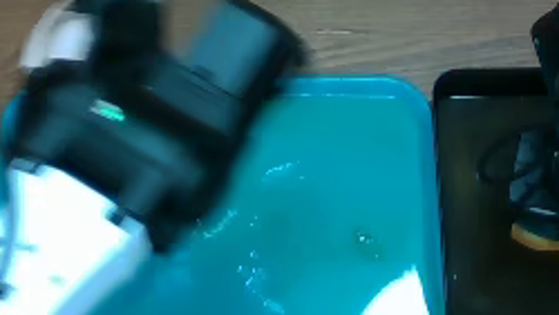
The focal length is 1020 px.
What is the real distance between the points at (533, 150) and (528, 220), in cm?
5.4
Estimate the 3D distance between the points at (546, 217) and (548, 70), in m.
0.123
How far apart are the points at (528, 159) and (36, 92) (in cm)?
39.0
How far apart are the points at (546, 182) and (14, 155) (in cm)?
40.6
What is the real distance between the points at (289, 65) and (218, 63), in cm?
5.1
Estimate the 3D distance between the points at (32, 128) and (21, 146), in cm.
1.2
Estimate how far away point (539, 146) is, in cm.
78.8
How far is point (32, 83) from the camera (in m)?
0.585
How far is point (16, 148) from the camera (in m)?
0.593
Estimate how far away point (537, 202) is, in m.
0.775
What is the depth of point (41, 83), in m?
0.588
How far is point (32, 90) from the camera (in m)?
0.586
